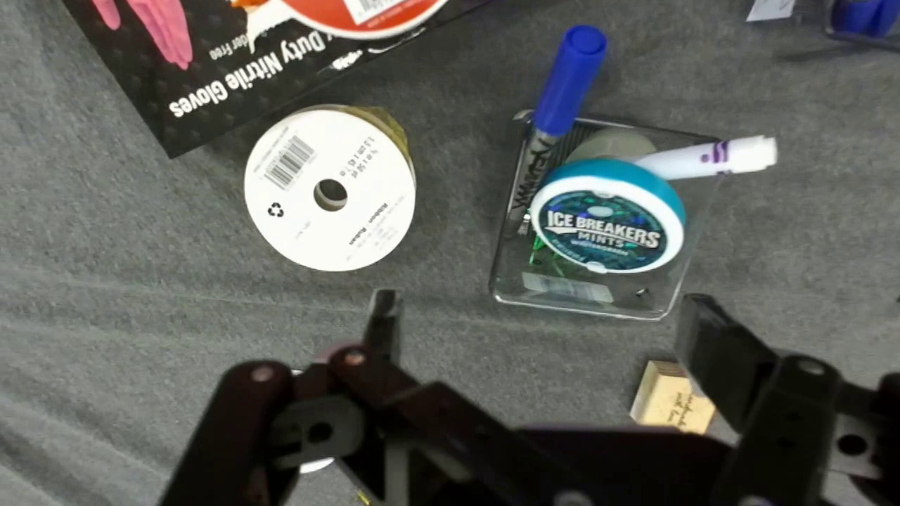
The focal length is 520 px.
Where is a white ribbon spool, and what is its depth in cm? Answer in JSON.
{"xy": [331, 224], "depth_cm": 31.7}
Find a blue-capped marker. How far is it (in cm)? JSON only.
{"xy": [570, 81], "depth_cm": 19.1}
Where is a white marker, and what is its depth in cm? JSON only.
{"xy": [709, 157], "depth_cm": 22.8}
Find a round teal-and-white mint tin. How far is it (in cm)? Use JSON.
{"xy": [608, 224], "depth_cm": 24.6}
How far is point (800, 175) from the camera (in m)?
0.335
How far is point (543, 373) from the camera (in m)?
0.392
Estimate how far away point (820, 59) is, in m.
0.305
